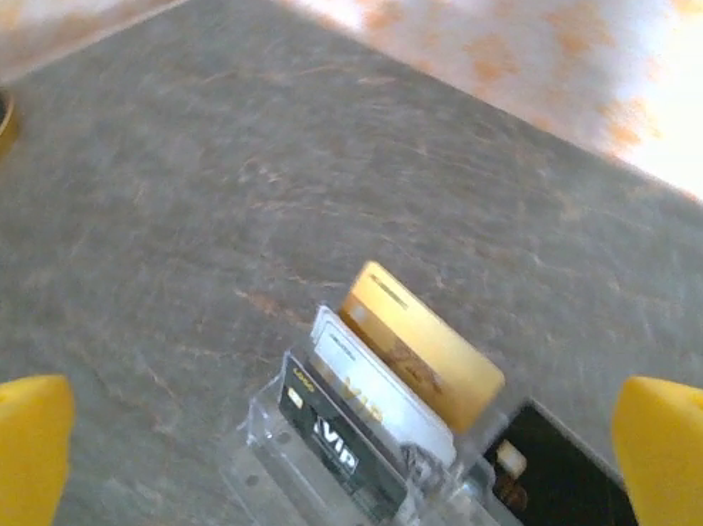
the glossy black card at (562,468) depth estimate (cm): 22
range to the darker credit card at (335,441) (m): 0.28
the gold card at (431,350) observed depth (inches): 10
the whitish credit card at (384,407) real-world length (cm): 9
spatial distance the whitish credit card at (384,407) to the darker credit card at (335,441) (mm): 41
